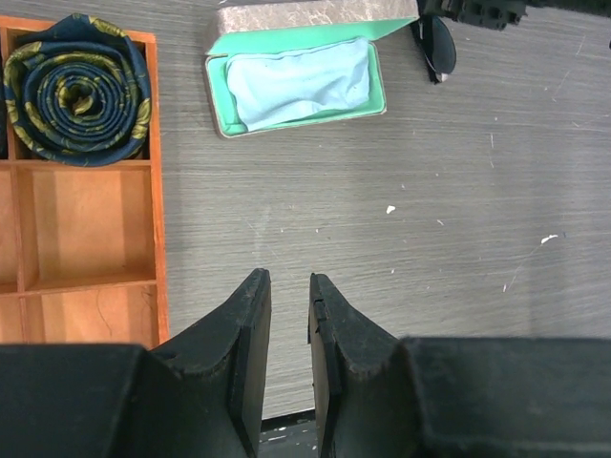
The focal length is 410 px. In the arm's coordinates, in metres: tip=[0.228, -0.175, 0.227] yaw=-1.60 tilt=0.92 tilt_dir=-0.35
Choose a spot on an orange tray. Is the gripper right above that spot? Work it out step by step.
Orange tray: pixel (29, 238)
Going straight down, the gripper lands at: (192, 249)
Gap right in the picture ~ -0.114 m
Gap up in the picture ~ 0.012 m
Picture right, in the arm's axes = (cos(yaw), sin(yaw)) = (cos(-1.60), sin(-1.60)) = (-0.029, -1.000)
Picture up, in the arm's axes = (-sin(yaw), cos(yaw)) = (1.000, -0.029)
Move = gap right * picture right + gap up * picture up = -0.114 * (-0.029, -1.000) + 0.012 * (1.000, -0.029) = (0.015, 0.114) m
Goal = tip + move = (0.228, -0.175) + (0.015, 0.114) = (0.243, -0.061) m
Length of the move = sqrt(0.015**2 + 0.114**2) = 0.115 m
Lined up (within 0.02 m)? 0.115 >= 0.02, so no
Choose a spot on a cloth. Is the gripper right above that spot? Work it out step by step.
Cloth: pixel (287, 85)
Going straight down, the gripper lands at: (192, 249)
Gap right in the picture ~ 0.079 m
Gap up in the picture ~ 0.142 m
Picture right, in the arm's axes = (cos(yaw), sin(yaw)) = (cos(-1.60), sin(-1.60)) = (-0.029, -1.000)
Picture up, in the arm's axes = (-sin(yaw), cos(yaw)) = (1.000, -0.029)
Move = gap right * picture right + gap up * picture up = 0.079 * (-0.029, -1.000) + 0.142 * (1.000, -0.029) = (0.140, -0.083) m
Goal = tip + move = (0.228, -0.175) + (0.140, -0.083) = (0.368, -0.258) m
Length of the move = sqrt(0.140**2 + (-0.083)**2) = 0.163 m
Lined up (within 0.02 m)? 0.163 >= 0.02, so no
